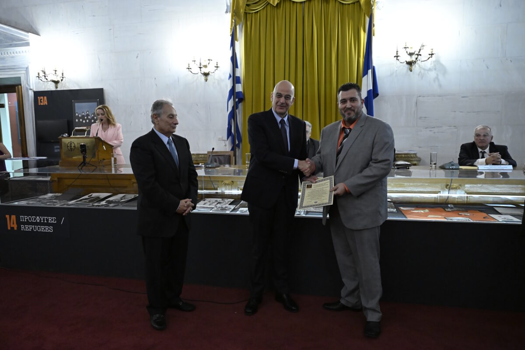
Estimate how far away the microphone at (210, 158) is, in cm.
409.0
